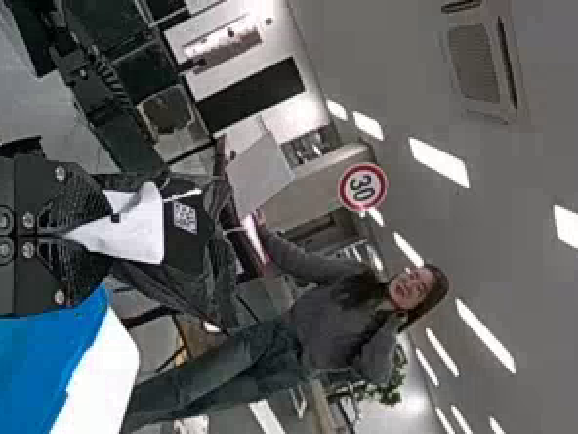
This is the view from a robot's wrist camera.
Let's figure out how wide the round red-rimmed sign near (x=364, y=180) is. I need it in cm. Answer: 43.7
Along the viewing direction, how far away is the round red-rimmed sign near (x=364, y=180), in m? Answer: 3.799
